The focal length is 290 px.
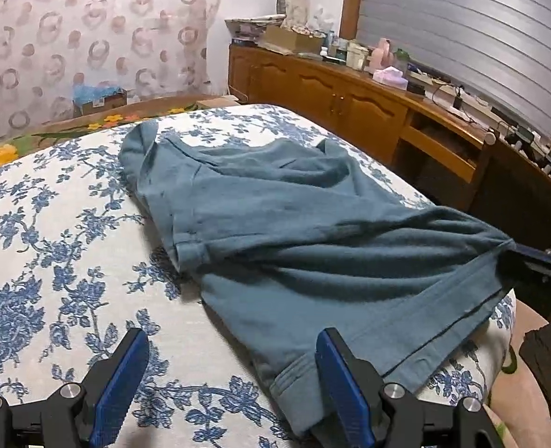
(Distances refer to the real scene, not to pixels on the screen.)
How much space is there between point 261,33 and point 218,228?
198.4 centimetres

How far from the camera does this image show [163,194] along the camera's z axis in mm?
190

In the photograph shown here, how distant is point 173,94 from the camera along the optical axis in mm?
1828

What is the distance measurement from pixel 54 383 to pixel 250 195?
17.1cm

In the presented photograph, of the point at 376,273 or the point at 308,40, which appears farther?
the point at 308,40

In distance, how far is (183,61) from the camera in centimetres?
172.8

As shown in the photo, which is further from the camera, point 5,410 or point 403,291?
point 403,291

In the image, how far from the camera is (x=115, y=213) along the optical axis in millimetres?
206

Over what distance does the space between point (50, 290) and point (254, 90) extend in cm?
197.6

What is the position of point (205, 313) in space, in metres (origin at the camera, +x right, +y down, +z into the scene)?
(-0.039, 0.050, 0.154)

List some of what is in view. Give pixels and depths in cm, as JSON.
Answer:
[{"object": "wooden cabinet", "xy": [356, 96], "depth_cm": 127.4}, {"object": "blue-flowered bed cover", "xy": [51, 274], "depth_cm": 14.9}]

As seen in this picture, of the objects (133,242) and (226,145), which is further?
(226,145)

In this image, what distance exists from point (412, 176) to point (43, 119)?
7.270 ft

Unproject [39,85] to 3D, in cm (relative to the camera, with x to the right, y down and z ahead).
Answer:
(-139.6, -94.7, 120.2)

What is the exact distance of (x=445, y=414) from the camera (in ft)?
0.204

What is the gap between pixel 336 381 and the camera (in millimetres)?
88

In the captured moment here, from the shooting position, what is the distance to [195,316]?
151 mm

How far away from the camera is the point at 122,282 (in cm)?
15.9
